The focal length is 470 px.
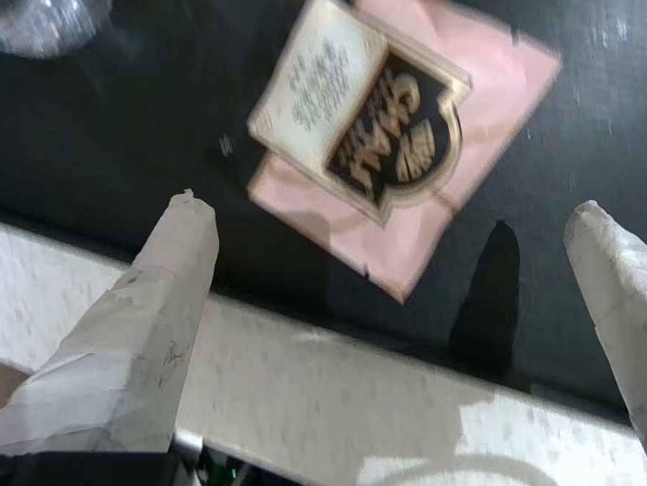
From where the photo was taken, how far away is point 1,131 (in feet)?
0.587

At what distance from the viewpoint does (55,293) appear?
0.181m

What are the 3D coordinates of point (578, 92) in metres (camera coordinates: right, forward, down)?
(0.079, 0.140, -0.046)

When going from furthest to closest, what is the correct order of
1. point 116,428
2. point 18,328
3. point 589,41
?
point 18,328, point 589,41, point 116,428

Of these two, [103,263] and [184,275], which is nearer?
[184,275]

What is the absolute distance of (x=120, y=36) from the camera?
16.5 cm

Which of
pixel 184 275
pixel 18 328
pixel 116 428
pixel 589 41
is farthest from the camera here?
pixel 18 328

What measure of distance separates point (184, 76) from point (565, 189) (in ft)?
0.432

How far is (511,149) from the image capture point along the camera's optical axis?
0.146 metres

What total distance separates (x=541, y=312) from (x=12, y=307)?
195mm

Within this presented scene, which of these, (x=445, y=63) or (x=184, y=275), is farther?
(x=445, y=63)

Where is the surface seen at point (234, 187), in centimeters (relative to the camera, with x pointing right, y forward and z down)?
(-3.1, 16.7, -1.9)

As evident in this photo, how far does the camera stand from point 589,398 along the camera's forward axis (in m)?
0.154

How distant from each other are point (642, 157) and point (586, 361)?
0.070m

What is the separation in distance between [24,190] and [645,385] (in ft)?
0.664

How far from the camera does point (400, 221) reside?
0.510 ft

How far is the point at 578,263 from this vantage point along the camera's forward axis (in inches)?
4.31

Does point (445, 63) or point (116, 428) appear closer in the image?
point (116, 428)

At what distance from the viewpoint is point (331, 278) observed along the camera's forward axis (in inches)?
6.54

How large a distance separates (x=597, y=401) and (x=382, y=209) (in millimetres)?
99

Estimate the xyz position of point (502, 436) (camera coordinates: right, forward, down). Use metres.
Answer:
(0.067, 0.170, 0.072)

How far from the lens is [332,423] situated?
18.1 centimetres

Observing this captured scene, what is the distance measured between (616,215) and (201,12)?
0.150 metres
